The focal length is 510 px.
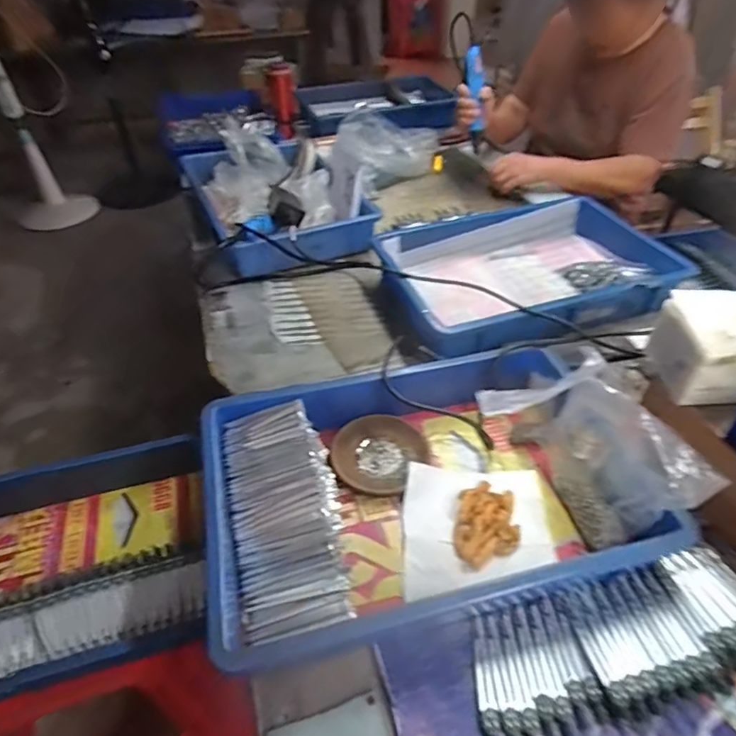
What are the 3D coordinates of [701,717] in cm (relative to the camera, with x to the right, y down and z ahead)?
(27.4, 28.7, 42.0)

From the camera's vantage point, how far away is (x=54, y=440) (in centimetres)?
142.6

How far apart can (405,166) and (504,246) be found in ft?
1.235

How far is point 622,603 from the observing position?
1.568ft

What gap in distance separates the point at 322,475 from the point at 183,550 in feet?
0.887

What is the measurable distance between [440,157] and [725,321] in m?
0.877

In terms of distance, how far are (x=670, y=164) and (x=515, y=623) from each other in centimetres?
131.8

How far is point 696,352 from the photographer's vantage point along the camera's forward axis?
1.641ft

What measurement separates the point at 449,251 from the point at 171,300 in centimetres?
115.1

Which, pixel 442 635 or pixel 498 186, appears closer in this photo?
pixel 442 635

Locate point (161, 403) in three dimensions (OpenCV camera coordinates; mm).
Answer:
(-614, 105, 1518)

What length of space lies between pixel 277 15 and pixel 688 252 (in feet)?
6.903

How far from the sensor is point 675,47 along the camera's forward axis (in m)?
1.009

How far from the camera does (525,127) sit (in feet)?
4.090

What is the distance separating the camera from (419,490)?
55.8 centimetres

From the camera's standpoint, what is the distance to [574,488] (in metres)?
0.565

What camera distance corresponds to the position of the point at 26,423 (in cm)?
143.2

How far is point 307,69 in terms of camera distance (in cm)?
251.8

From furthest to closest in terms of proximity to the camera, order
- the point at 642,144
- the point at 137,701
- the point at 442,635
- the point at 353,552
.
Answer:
the point at 642,144 > the point at 137,701 > the point at 353,552 > the point at 442,635

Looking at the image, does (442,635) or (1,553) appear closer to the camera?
(442,635)

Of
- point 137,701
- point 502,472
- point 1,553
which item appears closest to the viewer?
point 502,472

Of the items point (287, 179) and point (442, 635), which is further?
point (287, 179)

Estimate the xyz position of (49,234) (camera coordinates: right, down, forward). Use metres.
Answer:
(-1.300, -0.546, 2.093)
